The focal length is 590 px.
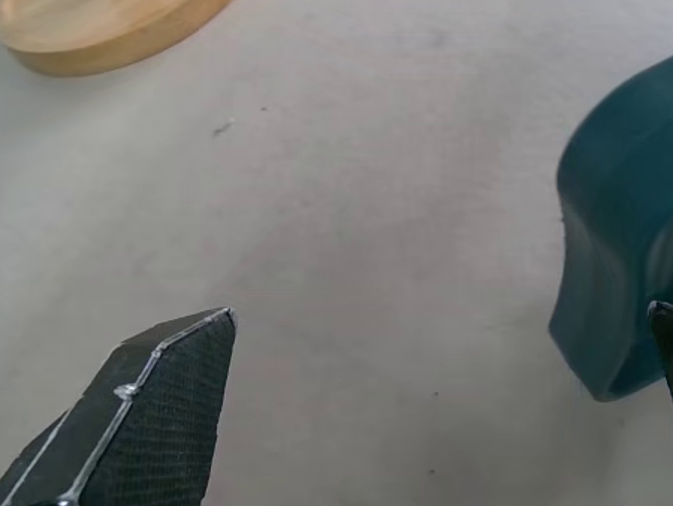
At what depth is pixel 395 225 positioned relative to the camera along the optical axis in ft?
0.568

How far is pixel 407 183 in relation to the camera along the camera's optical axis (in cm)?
18.1

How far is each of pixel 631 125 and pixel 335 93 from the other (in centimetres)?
15.3

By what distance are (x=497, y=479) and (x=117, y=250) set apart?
0.457 ft

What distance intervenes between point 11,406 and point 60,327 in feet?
0.085

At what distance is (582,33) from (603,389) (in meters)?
0.132

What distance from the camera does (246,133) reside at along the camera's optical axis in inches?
8.46

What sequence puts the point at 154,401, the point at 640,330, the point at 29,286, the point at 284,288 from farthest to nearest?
1. the point at 29,286
2. the point at 284,288
3. the point at 640,330
4. the point at 154,401

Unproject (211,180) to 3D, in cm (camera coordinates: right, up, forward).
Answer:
(-4.2, 2.5, 20.6)

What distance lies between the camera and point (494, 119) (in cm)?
18.5

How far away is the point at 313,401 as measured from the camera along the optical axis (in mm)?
147

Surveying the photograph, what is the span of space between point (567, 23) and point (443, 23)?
0.045 metres

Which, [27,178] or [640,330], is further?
[27,178]

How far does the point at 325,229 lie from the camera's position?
180 millimetres

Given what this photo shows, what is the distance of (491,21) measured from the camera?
21.1cm

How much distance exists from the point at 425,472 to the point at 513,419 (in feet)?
0.076

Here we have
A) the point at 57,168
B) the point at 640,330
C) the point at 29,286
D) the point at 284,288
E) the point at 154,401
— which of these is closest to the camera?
the point at 154,401

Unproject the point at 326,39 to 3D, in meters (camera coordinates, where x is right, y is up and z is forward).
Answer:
(-0.003, 0.084, 0.233)

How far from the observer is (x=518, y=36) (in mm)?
203

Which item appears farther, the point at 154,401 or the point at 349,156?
the point at 349,156

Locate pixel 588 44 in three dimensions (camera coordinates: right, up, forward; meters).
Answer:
(0.084, 0.070, 0.191)

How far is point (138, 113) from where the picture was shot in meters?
0.240

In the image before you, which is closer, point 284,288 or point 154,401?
point 154,401
